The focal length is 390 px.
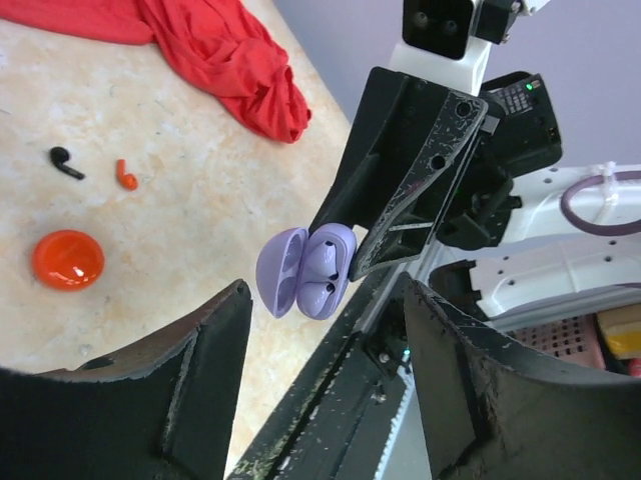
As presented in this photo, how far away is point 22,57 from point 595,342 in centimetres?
97.7

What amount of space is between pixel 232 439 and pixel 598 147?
715 millimetres

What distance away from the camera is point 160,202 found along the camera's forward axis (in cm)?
39.3

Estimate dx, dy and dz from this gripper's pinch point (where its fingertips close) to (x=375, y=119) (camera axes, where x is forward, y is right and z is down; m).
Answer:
(0.077, 0.028, -0.089)

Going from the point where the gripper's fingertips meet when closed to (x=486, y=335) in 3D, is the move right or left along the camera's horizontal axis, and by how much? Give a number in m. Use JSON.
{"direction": "right", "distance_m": 0.039}

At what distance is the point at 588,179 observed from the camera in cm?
34.5

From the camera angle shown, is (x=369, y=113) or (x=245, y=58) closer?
(x=369, y=113)

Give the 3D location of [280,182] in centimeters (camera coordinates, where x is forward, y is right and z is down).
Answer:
(54.0, -6.2, -8.0)

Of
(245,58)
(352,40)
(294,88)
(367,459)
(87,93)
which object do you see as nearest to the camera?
(87,93)

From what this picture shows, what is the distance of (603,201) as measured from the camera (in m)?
0.337

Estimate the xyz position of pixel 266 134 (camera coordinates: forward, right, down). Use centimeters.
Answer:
(53.8, -8.1, -14.6)

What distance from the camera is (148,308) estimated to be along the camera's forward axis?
0.346 m

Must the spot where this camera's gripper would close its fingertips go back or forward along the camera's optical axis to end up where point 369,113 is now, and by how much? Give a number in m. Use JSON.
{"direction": "forward", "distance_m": 0.079}

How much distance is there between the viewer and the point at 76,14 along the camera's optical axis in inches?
15.35

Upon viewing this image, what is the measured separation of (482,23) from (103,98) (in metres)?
0.355

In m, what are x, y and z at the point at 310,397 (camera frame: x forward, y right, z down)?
(0.446, -0.017, 0.180)

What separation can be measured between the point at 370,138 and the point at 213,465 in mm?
178

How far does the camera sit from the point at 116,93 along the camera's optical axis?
0.400 meters

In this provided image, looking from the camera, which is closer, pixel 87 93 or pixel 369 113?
pixel 369 113

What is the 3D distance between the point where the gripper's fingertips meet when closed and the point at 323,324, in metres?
0.360

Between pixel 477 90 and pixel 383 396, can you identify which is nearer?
pixel 477 90

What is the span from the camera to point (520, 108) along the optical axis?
27.7 cm

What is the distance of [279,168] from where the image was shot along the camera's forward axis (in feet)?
1.803

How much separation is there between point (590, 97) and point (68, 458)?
0.787 metres

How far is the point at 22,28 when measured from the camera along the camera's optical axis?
35.4 cm

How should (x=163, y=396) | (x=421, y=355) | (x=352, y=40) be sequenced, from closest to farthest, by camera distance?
(x=163, y=396), (x=421, y=355), (x=352, y=40)

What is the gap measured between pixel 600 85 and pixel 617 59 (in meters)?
0.039
